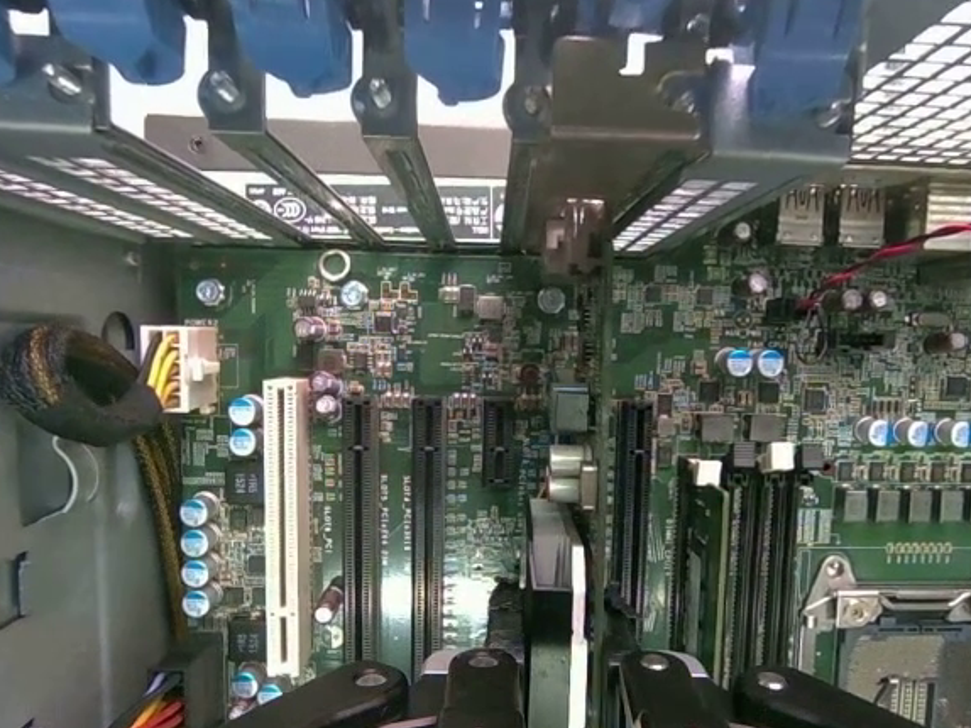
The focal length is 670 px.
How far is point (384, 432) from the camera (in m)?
0.201
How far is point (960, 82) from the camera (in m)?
0.111
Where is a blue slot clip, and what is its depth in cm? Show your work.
Pixel: (450, 31)
Edges: (405, 47), (503, 47)
Apparent span = 503 - 405 = 98 px
Physical span ≈ 1.2 cm
Distance = focal length · physical span / apparent span = 670 · 1.2 / 98 = 8.2 cm
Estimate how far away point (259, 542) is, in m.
0.201
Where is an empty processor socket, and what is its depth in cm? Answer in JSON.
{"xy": [924, 640], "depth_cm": 21.3}
